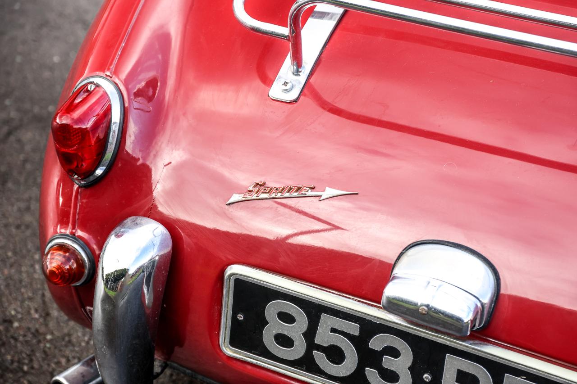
Prompt: quick q: the chrome arrow emblem at [284, 192] under 200 centimeters from the cam? (Y/N)
Response: Y.

Prompt: Estimate how far from the lens the red tail light lens at [82, 130] is. Answer in cm.
Response: About 119.3 centimeters.

Prompt: Distance of the number '853' at [332, 341] from the lens (cm)?
Response: About 112.7 centimeters.

Prompt: Distance from the red tail light lens at [82, 130] to the chrome tail light bezel at [112, 128] (cm)?
Response: About 4.5 centimeters.

Prompt: distance from camera to the chrome bumper overrider at [130, 300] (cm)?
Response: About 117.2 centimeters.

Prompt: Using depth, how far is the chrome arrow emblem at [284, 192] from the number '853' at [332, 341] (cm)?
Response: About 19.5 centimeters.

Prompt: Give the 3D distance separating the chrome bumper overrider at [130, 300] and point [312, 21]. Answer in cm.
Response: About 45.3 centimeters.

